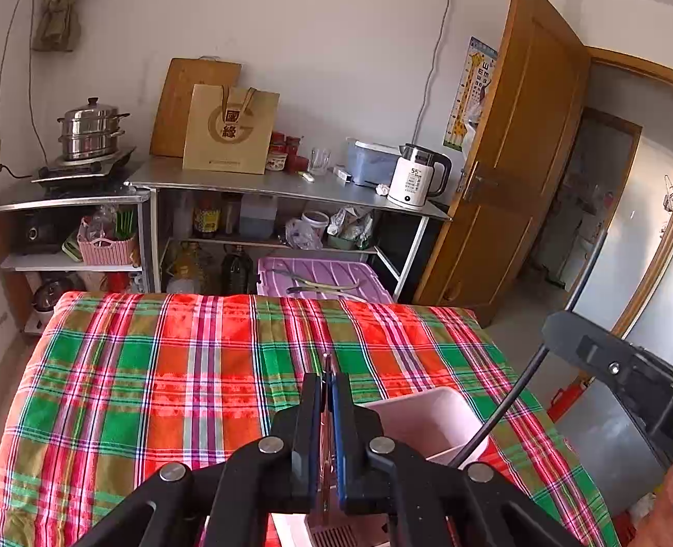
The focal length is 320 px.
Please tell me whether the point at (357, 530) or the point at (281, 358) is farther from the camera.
The point at (281, 358).
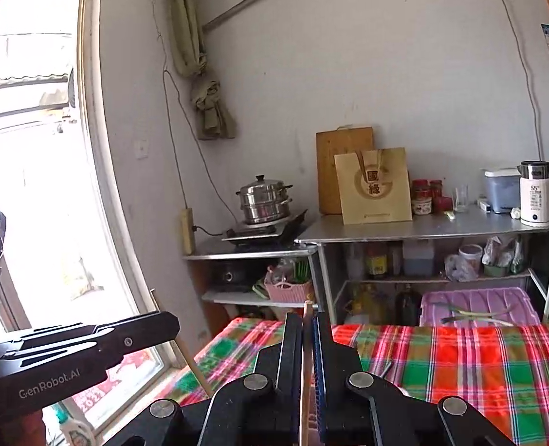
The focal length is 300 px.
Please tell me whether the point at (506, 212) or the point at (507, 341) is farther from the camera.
The point at (506, 212).
